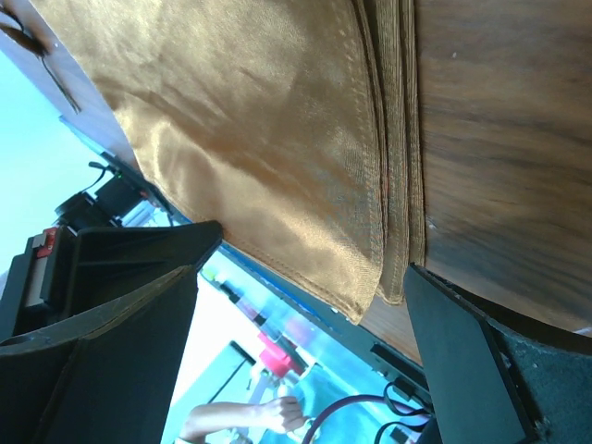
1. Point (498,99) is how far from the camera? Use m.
approx. 0.080 metres
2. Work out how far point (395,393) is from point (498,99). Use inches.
approx. 14.0 inches
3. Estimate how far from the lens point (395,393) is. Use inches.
approx. 14.6 inches
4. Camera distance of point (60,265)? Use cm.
approx. 18.7 centimetres
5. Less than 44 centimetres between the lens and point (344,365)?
no
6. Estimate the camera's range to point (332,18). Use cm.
approx. 9.1 centimetres
